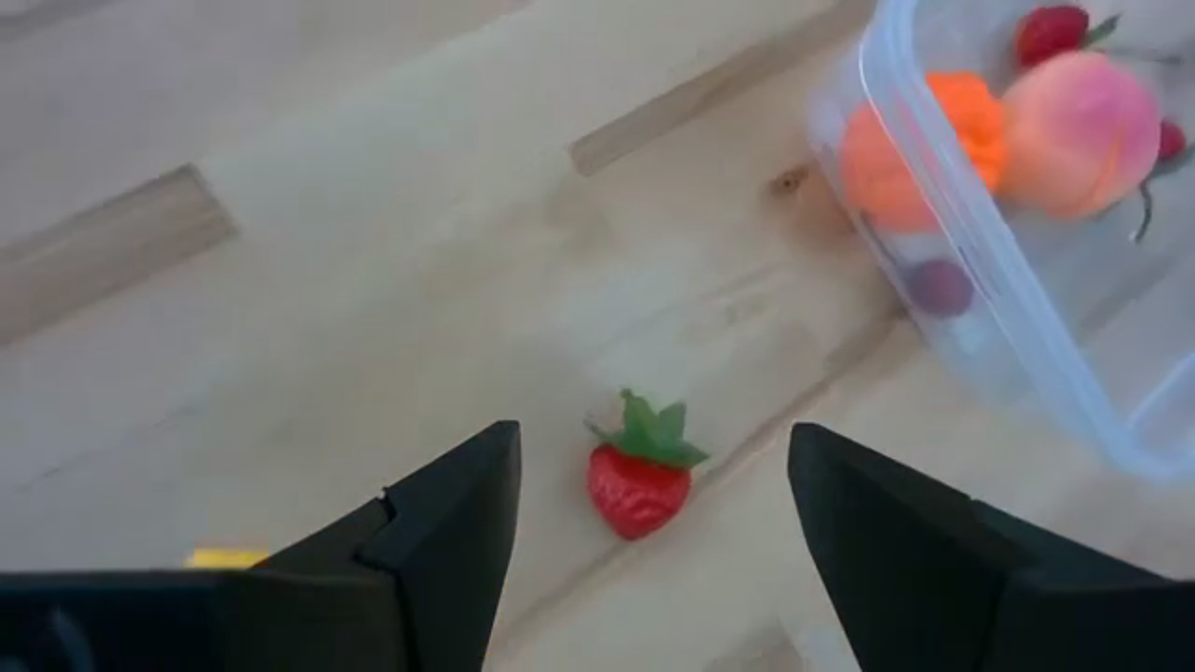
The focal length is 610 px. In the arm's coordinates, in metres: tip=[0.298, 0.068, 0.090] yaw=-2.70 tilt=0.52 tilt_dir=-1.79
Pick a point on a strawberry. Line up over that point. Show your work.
Strawberry: pixel (641, 482)
Going straight down, the gripper lands at: (544, 416)
Error right in the picture ≈ 0.023 m
Error up in the picture ≈ -0.017 m
Picture right, in the arm's axes = (cos(yaw), sin(yaw)) = (cos(-2.70), sin(-2.70)) = (-0.904, -0.427)
Picture up, in the arm's axes = (-sin(yaw), cos(yaw)) = (0.427, -0.904)
Move = error right · picture right + error up · picture up = 0.023 · (-0.904, -0.427) + (-0.017) · (0.427, -0.904) = (-0.028, 0.006) m
New position = tip + move = (0.298, 0.068) + (-0.028, 0.006) = (0.270, 0.074) m
Distance to move = √((-0.028)² + 0.006²) = 0.029 m
Lined up before the move (within 0.02 m)? 0.029 ≥ 0.02, so no
